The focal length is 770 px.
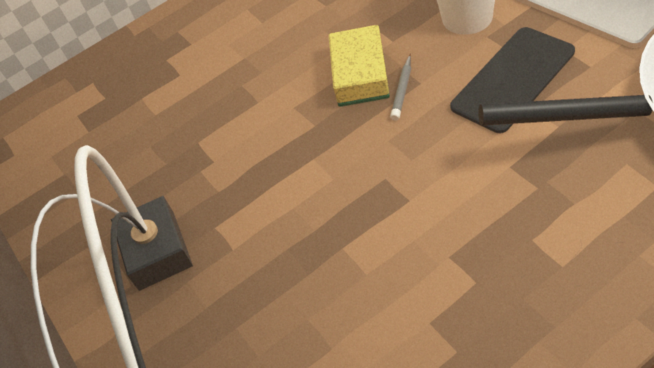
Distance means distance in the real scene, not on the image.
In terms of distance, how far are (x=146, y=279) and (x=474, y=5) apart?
19.05 inches

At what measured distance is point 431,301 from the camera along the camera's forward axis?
0.734 metres

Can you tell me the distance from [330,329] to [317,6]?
47.5 centimetres

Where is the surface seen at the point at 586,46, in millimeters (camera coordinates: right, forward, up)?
(301, 893, 160)

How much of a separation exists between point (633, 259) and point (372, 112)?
1.079 ft

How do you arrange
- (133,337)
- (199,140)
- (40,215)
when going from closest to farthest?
(133,337) → (40,215) → (199,140)

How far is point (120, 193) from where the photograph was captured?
30.09 inches

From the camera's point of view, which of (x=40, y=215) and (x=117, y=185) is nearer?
(x=40, y=215)

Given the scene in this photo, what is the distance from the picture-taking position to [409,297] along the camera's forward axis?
2.430 feet

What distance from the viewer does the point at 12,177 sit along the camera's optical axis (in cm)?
94.3

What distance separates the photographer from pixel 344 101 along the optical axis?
2.956ft

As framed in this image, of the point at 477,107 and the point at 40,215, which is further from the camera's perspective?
the point at 477,107

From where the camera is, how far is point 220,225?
837 millimetres

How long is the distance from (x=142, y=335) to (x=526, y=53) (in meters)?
0.528

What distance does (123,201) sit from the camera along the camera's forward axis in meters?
0.772

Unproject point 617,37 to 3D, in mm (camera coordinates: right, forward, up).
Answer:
(331, 880, 167)

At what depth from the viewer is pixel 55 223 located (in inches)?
34.82
